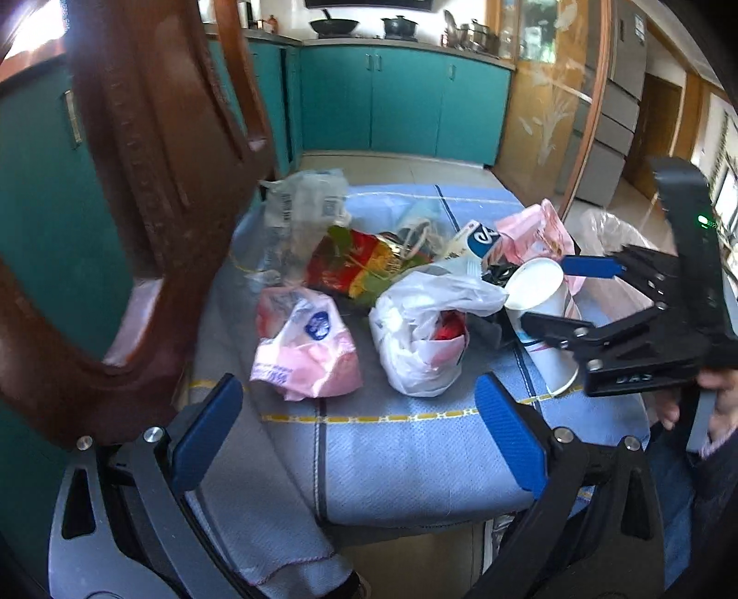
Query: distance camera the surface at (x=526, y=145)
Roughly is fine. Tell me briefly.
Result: The estimated depth of the surface at (x=526, y=145) from the camera is 121 centimetres.
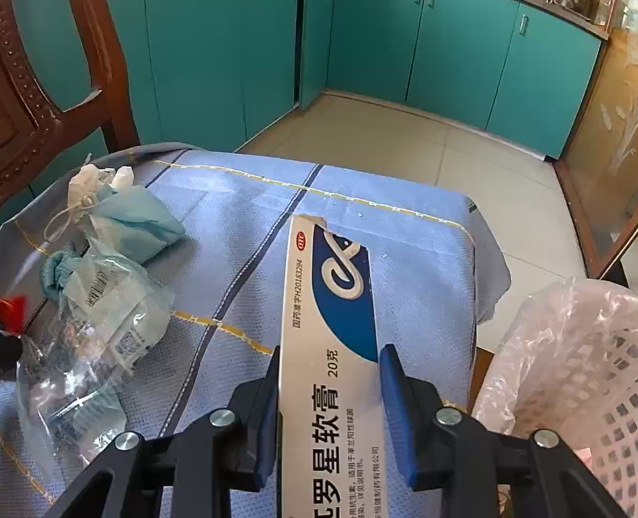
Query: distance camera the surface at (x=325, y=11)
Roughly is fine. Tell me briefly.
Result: The estimated depth of the surface at (x=325, y=11) from the camera is 122 centimetres.
